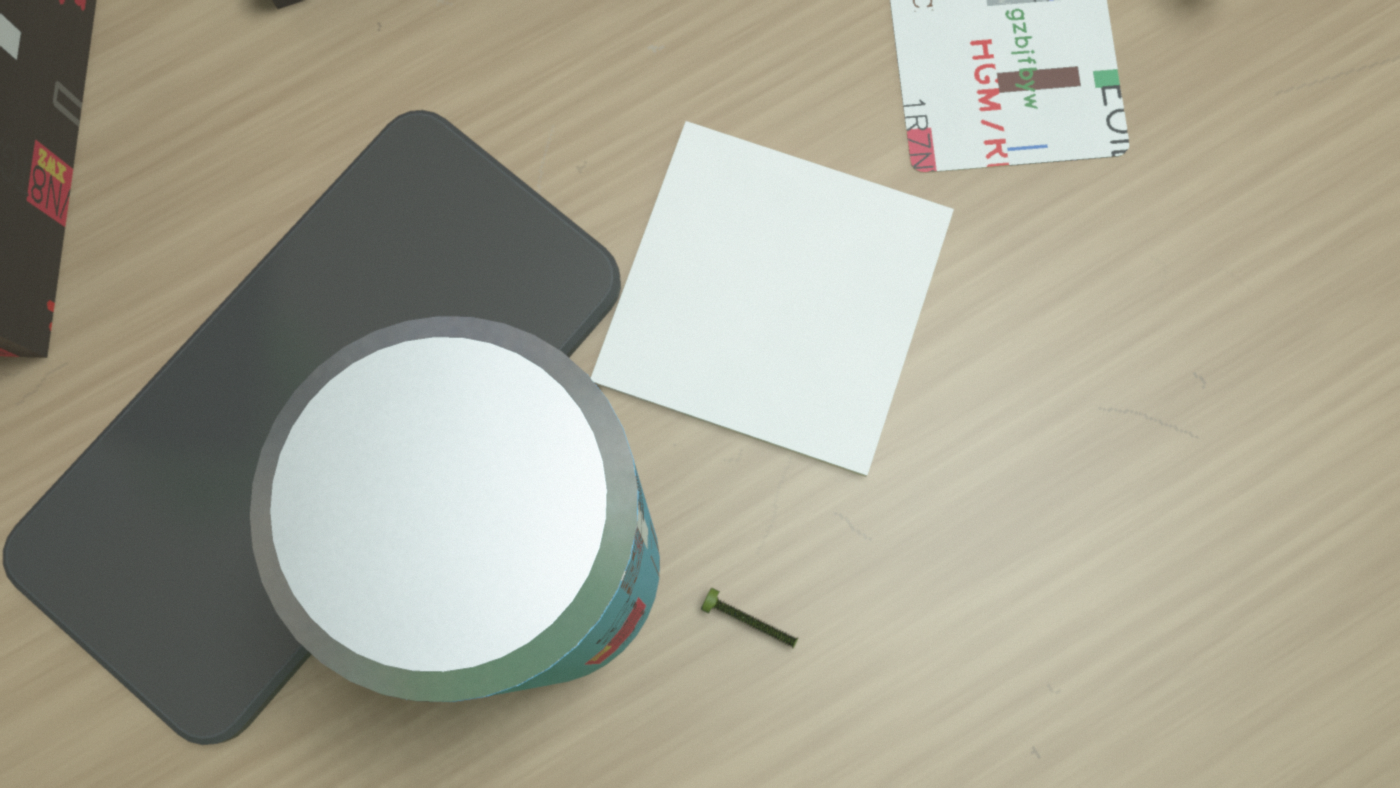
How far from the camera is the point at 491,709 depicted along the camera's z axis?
30.8 centimetres

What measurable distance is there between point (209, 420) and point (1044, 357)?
195 millimetres

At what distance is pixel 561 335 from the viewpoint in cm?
31.6

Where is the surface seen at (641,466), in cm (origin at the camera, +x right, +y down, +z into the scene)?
(-1.4, 1.7, 31.8)

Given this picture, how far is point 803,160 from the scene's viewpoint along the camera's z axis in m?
0.330

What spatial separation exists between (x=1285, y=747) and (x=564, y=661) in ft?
0.638

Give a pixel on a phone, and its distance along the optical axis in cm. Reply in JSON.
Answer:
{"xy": [208, 413], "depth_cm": 31.2}

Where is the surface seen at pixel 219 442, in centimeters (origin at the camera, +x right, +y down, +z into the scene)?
(-11.0, 1.1, 31.1)

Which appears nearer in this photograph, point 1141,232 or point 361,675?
point 361,675

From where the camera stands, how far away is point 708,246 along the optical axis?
0.325 meters

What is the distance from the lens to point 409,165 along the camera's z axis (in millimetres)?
324

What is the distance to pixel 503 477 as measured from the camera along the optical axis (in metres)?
0.183

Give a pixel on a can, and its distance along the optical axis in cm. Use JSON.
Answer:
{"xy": [453, 515], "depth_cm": 18.2}

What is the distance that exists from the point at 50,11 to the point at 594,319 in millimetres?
145

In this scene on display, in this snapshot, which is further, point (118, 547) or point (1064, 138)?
point (1064, 138)

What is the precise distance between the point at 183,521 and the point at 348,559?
14.5 centimetres

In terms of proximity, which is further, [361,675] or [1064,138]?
[1064,138]

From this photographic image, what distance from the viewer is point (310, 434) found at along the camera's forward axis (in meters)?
0.184

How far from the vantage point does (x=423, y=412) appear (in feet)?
0.605
